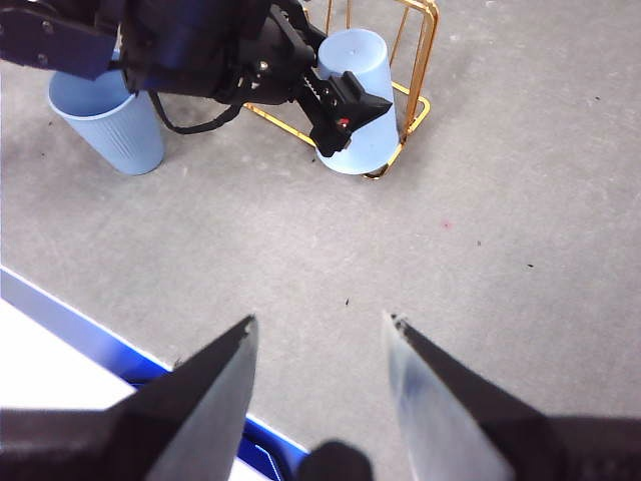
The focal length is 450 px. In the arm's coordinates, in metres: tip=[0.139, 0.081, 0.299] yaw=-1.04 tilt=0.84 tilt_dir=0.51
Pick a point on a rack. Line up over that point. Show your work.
Rack: at (421, 60)
Spot straight below the gripper: (314, 430)
Gap right in the image ≈ 0.085 m
Gap up in the image ≈ 0.297 m
Image right, in the arm's axes = (cos(yaw), sin(yaw)) = (cos(-1.04), sin(-1.04)) = (0.506, -0.862)
Image up, in the arm's axes = (-sin(yaw), cos(yaw)) = (0.862, 0.506)
Move = gap right * image right + gap up * image up = 0.085 * (0.506, -0.862) + 0.297 * (0.862, 0.506) = (0.299, 0.077) m
Goal = tip + move = (0.139, 0.081) + (0.299, 0.077) = (0.438, 0.158) m
Distance to move = sqrt(0.299^2 + 0.077^2) = 0.309 m
Lined up to begin with (within 0.02 m)? 0.309 >= 0.02, so no
